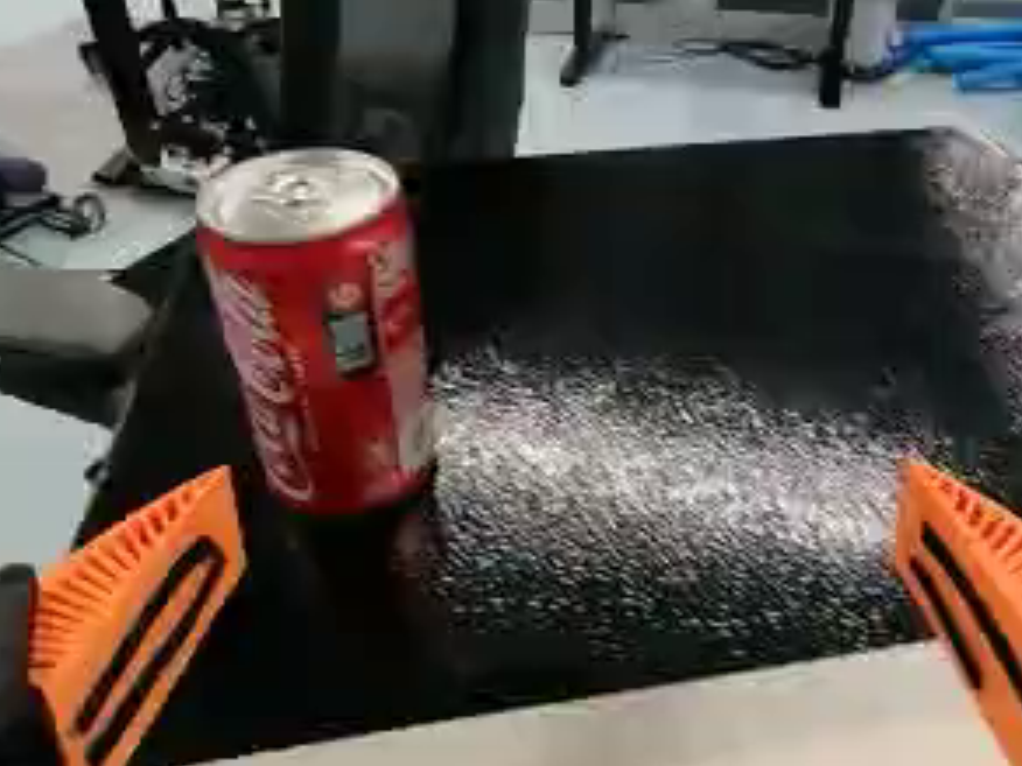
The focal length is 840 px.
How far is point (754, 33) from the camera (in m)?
3.222
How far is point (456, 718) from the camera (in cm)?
21.8
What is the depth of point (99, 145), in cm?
254.7
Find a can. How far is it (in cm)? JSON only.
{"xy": [316, 334], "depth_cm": 23.1}
